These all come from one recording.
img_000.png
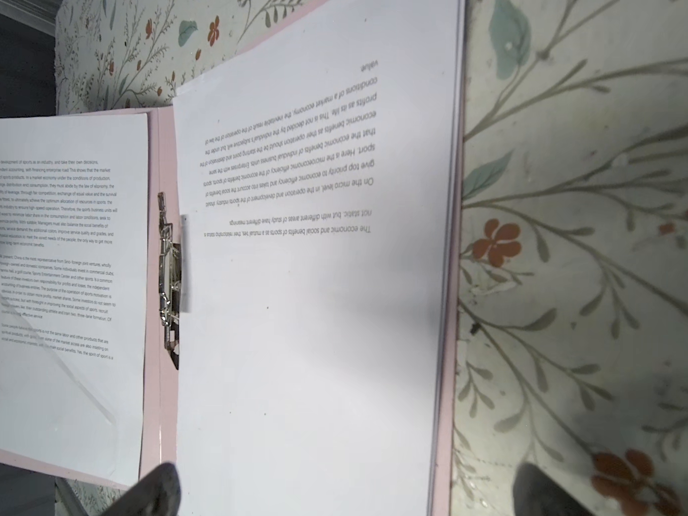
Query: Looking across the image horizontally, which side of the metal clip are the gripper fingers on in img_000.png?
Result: Right
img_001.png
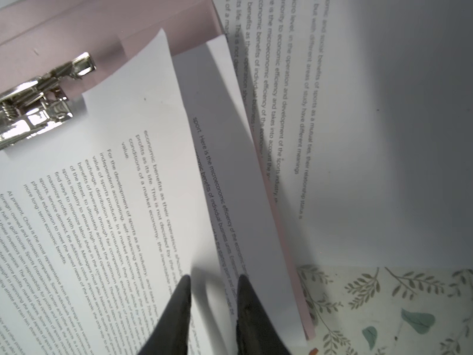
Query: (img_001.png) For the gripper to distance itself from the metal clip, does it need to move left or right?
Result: Right
